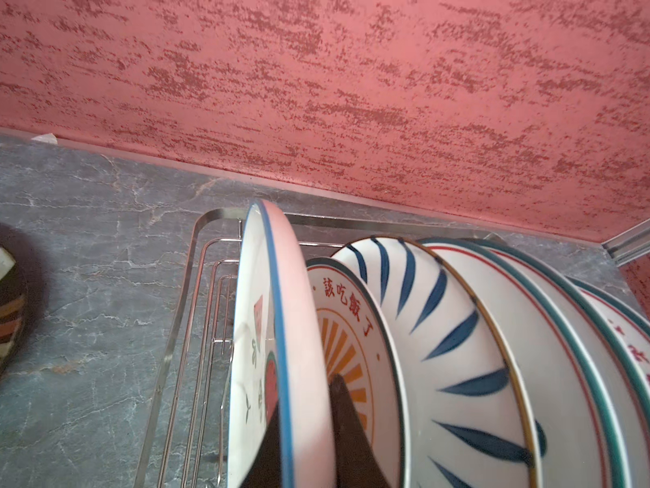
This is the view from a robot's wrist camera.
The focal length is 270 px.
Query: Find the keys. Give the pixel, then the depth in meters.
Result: No keys in view, so I can't say.
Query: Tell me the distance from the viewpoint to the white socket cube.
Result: I can't tell, because I don't see any white socket cube.
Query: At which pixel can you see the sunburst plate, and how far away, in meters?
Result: (351, 337), 0.172 m
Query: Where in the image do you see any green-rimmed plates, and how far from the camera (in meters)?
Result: (545, 358), 0.139 m
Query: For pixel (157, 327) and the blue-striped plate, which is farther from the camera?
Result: Comparing how far pixel (157, 327) and the blue-striped plate are from the camera, the farther is pixel (157, 327).
